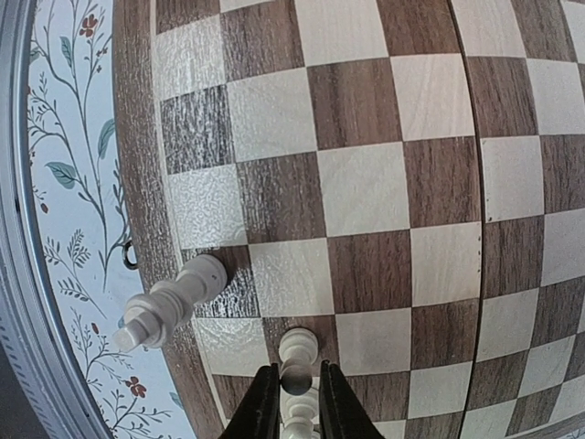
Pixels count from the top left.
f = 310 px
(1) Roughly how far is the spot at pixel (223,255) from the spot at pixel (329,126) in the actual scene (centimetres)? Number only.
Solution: 6.2
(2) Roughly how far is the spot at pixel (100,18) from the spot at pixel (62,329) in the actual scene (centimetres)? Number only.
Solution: 21.5
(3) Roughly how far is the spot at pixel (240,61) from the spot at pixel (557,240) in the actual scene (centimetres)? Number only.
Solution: 14.3
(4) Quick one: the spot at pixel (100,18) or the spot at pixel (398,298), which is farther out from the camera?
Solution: spot at pixel (100,18)
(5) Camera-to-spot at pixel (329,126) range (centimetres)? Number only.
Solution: 10.4
